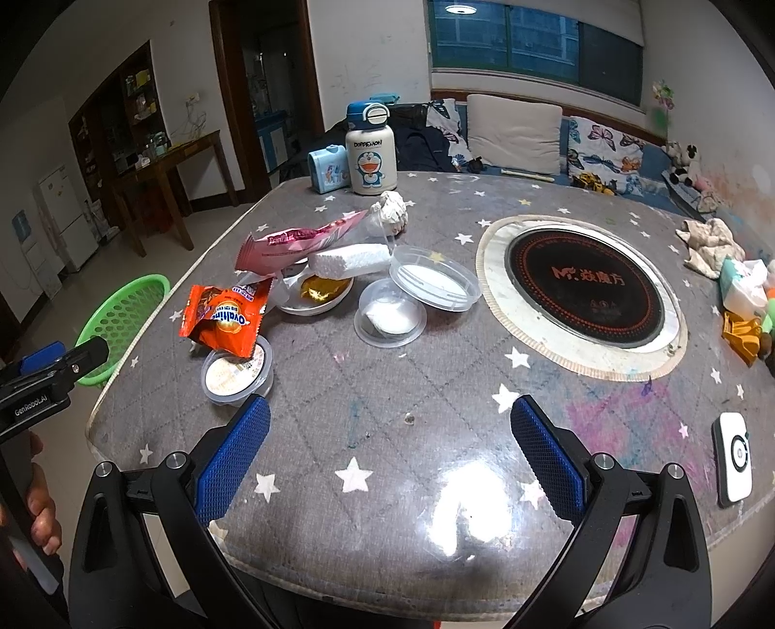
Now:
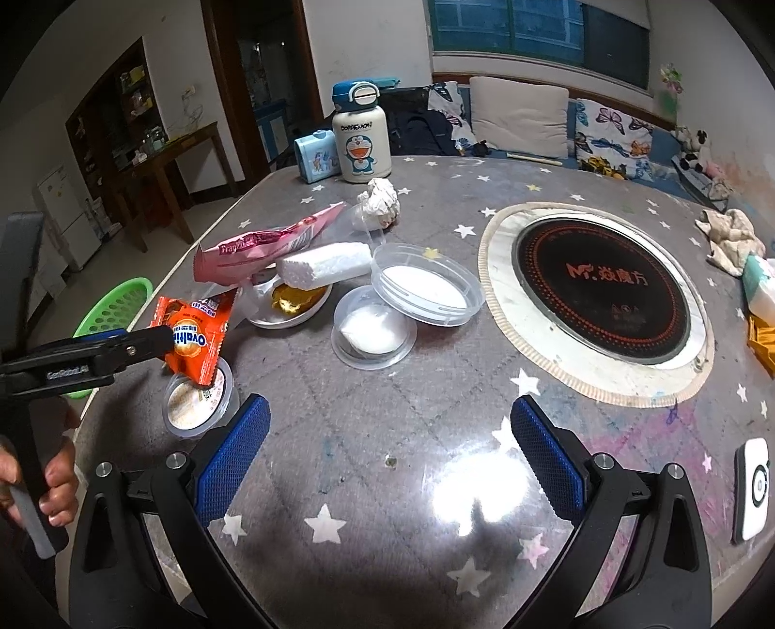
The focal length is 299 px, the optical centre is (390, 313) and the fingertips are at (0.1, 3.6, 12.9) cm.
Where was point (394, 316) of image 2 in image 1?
[408, 304]
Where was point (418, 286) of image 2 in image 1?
[430, 278]
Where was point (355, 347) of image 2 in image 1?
[378, 327]
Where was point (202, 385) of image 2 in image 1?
[242, 358]
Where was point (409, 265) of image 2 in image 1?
[418, 264]
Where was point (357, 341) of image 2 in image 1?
[380, 322]
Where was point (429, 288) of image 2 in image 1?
[437, 282]
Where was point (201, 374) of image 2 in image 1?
[242, 348]
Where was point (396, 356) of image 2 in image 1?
[410, 336]
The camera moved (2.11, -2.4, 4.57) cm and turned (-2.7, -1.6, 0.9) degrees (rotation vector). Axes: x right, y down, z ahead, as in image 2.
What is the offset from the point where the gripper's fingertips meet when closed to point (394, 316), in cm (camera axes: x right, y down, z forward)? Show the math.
In image 1: (408, 304)
Lens distortion: small
Corrected for the turn = (408, 304) rotated by (2.7, 1.6, -0.9) degrees = (416, 289)
Parallax in y = 289 - 316 = -27 px
Pixels from centre = 289 - 313 = -24 px
Depth = (focal length * move down - pixels from centre * move ahead) / parallax = (299 * (-2.4) - (-24) * 4.57) / (-27) = (-717.6 - (-109.68)) / (-27) = -607.92 / (-27) = 22.5 cm
Right of the camera = (x - centre x) * depth / focal length = (394 - 390) * 22.5 / 299 = 0.3 cm
Down from the camera = (y - centre y) * depth / focal length = (316 - 313) * 22.5 / 299 = 0.2 cm
Offset = (right, down, depth) - fingertips = (0.3, 0.2, 22.5) - (0.1, 3.6, 12.9) = (0.2, -3.4, 9.6) cm
Between the fingers? no
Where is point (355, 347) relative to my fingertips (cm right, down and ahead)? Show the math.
In image 1: (378, 327)
Lens distortion: small
Corrected for the turn = (378, 327) rotated by (2.7, 1.6, -0.9) degrees = (386, 313)
Parallax in y = 313 - 347 = -34 px
Pixels from centre = 313 - 313 = 0 px
Depth = (focal length * move down - pixels from centre * move ahead) / parallax = (299 * (-2.4) - 0 * 4.57) / (-34) = (-717.6 - 0) / (-34) = -717.6 / (-34) = 21.1 cm
Right of the camera = (x - centre x) * depth / focal length = (355 - 390) * 21.1 / 299 = -2.5 cm
Down from the camera = (y - centre y) * depth / focal length = (347 - 313) * 21.1 / 299 = 2.4 cm
Offset = (right, down, depth) - fingertips = (-2.5, 2.4, 21.1) - (0.1, 3.6, 12.9) = (-2.6, -1.2, 8.2) cm
Between the fingers? no
